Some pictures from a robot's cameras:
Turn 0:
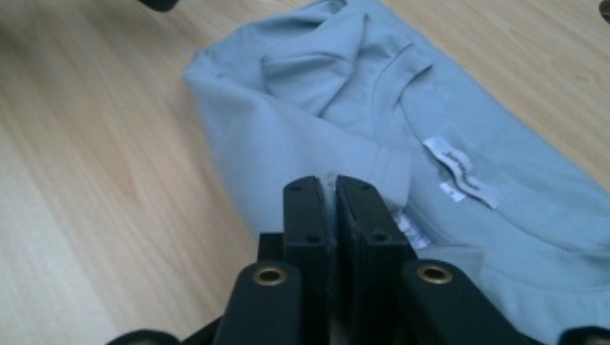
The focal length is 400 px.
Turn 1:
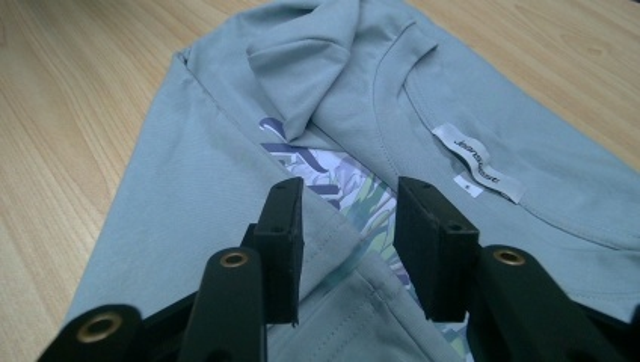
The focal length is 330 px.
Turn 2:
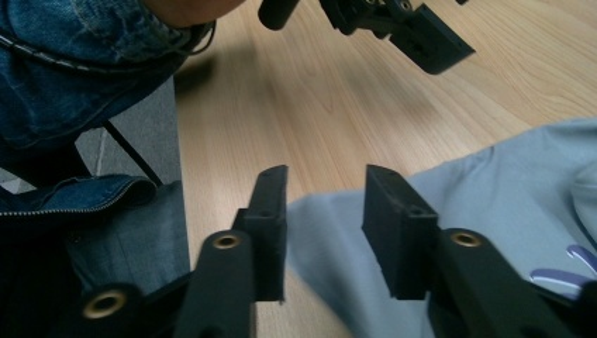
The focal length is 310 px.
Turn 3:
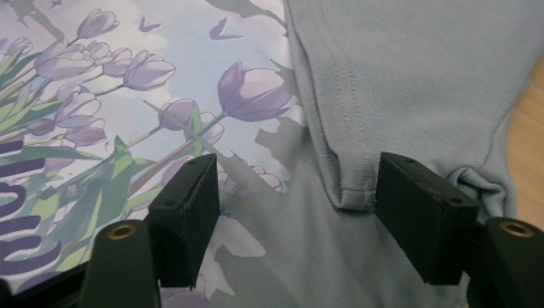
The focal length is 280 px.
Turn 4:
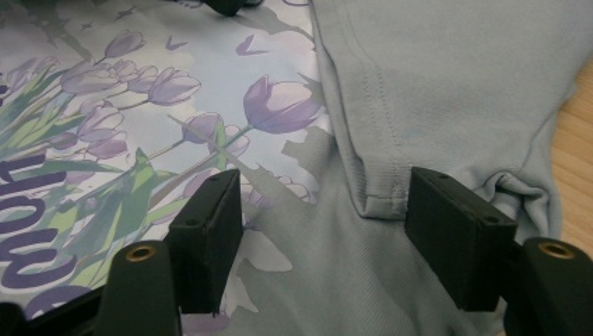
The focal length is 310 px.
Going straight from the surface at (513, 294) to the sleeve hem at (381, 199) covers 0.038m.
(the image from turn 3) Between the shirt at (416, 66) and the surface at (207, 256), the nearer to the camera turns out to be the surface at (207, 256).
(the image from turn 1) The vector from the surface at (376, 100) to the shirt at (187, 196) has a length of 0.107m.
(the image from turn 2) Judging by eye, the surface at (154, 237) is 0.266m from the camera.
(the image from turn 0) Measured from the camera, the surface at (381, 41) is 0.251m away.
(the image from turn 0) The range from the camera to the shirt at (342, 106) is 0.232m.
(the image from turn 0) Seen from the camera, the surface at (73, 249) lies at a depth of 0.191m.
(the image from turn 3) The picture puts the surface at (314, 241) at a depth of 0.086m.
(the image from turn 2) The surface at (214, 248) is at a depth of 0.065m.
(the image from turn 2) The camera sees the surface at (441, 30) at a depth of 0.151m.
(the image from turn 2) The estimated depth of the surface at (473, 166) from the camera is 0.198m.
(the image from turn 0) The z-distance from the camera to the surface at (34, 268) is 0.184m.
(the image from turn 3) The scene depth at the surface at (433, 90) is 0.110m.
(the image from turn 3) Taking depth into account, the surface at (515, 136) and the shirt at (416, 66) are 0.056m apart.
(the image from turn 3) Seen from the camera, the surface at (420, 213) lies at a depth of 0.070m.
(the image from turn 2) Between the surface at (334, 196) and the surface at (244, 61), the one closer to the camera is the surface at (334, 196).
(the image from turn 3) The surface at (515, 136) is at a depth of 0.124m.
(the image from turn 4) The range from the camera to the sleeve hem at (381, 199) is 0.089m.
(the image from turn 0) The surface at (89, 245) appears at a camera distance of 0.193m.
